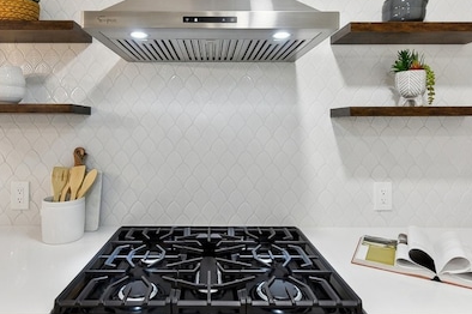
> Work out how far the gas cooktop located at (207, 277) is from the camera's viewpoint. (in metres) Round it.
roughly 1.30 m
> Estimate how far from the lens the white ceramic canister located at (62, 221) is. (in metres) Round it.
roughly 1.60 m
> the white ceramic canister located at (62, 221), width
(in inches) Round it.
roughly 7 in
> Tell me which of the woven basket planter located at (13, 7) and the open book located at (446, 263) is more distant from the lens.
the woven basket planter
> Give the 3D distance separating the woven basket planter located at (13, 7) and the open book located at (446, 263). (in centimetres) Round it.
roughly 164 cm
